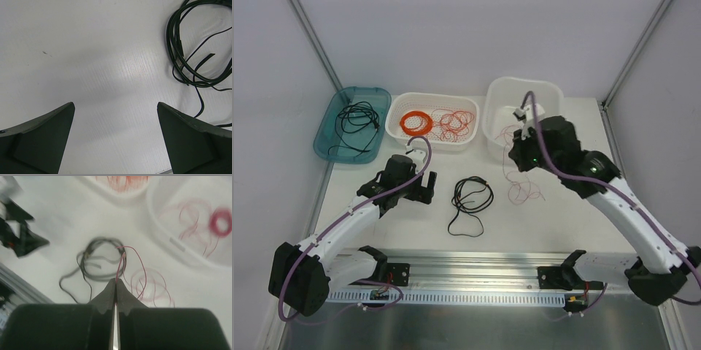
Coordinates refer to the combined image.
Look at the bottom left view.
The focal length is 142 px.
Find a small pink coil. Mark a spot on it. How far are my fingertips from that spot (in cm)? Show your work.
Where the fingertips would meet: at (115, 281), depth ≈ 14.9 cm
Small pink coil: at (220, 219), depth ≈ 43.9 cm
Forward = object depth − fingertip depth = 43.9 − 14.9 = 29.0 cm
Right of the fingertips ≈ 32.7 cm
Down from the fingertips ≈ -15.9 cm
Distance = √(forward² + right² + down²) = √(29.0² + 32.7² + (-15.9)²) = 46.5 cm
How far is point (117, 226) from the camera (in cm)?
47.2
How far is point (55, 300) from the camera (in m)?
0.46
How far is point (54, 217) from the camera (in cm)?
49.7
